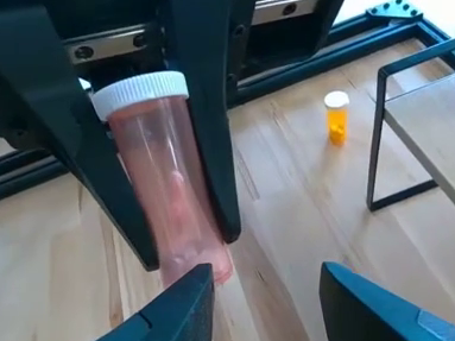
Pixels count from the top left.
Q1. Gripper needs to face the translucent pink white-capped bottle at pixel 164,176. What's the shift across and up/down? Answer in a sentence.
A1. Lining the jaws up with the translucent pink white-capped bottle at pixel 164,176 requires a translation of 3.2 cm left and 2.6 cm up.

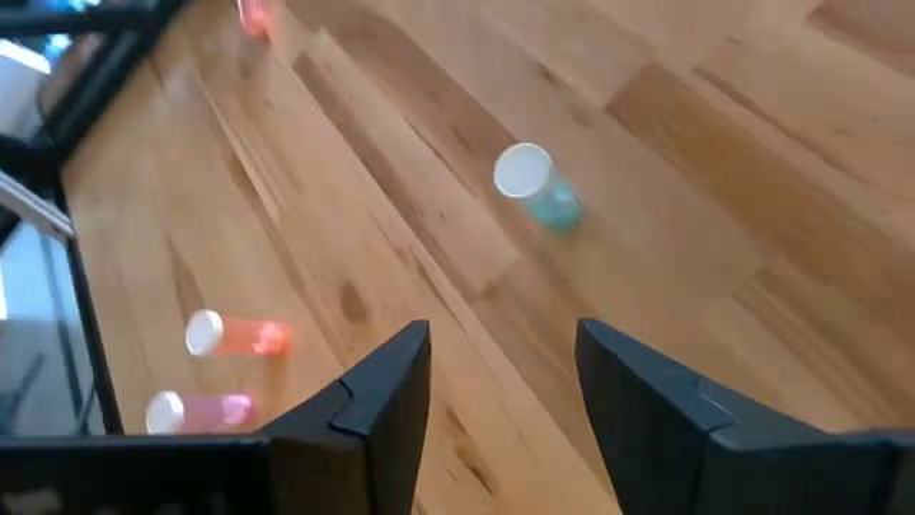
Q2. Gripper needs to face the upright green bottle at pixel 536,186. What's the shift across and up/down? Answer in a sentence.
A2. Lining the jaws up with the upright green bottle at pixel 536,186 requires a translation of 2.0 cm right and 1.3 cm up.

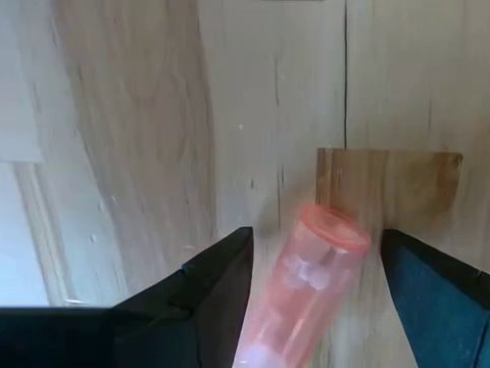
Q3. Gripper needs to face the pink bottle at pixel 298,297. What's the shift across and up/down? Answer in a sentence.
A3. Lining the jaws up with the pink bottle at pixel 298,297 requires a translation of 0.9 cm left and 1.9 cm down.

